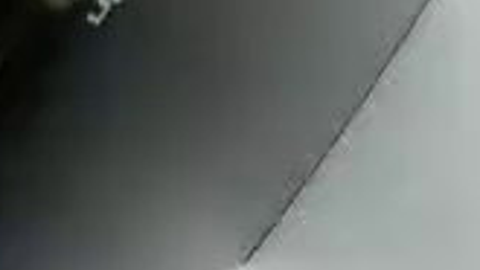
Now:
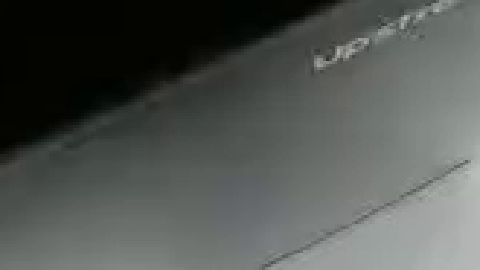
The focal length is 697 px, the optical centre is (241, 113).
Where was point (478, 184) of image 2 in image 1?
[456, 2]
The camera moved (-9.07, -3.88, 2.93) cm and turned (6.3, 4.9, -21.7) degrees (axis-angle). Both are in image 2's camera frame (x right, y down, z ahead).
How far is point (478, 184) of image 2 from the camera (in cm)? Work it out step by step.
In image 1: (456, 2)
Lens distortion: small
Without the rotation = (456, 2) rotated by (-6.3, -4.9, 21.7) degrees = (403, 153)
Parallax in x = 403 - 478 = -75 px
Pixels from centre = 403 - 241 = 162 px
Depth = (focal length * move right - pixels from centre * move ahead) / parallax = (697 * (-9.07) - 162 * 2.93) / (-75) = (-6321.79 - 474.66) / (-75) = -6796.45 / (-75) = 90.6 cm
